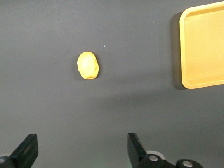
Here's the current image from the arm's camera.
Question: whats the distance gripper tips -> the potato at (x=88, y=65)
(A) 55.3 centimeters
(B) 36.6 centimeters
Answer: (B) 36.6 centimeters

